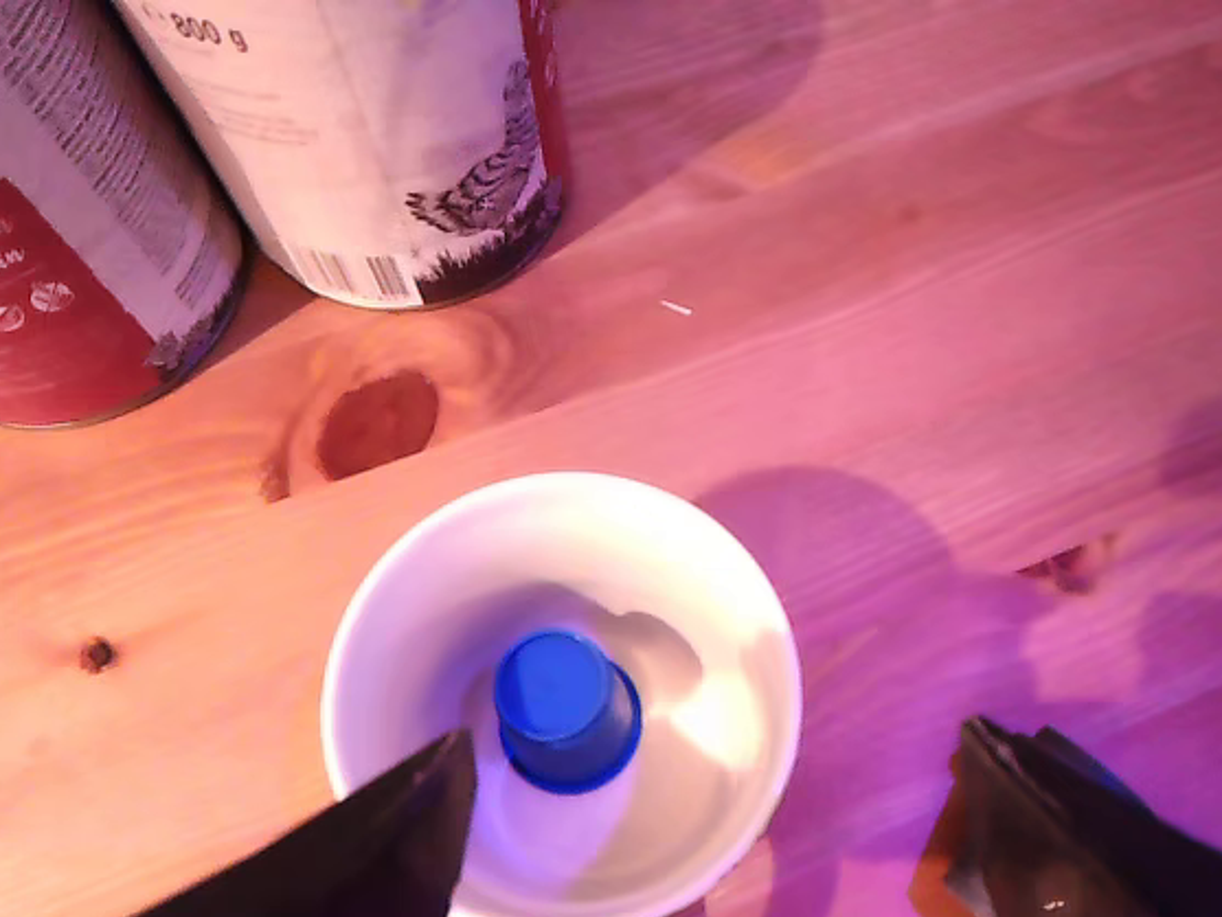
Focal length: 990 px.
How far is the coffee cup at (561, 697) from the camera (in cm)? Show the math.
Actual size ≈ 8.2 cm
Edge pixels: (421, 523), (713, 885)
Apparent size = √((713 - 421)² + (885 - 523)²) = 465 px
Distance from the camera = focal length · actual size / apparent size = 990 · 8.2 / 465 = 17.5 cm
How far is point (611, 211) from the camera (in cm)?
30.3
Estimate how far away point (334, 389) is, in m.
0.281
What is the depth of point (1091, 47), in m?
0.327
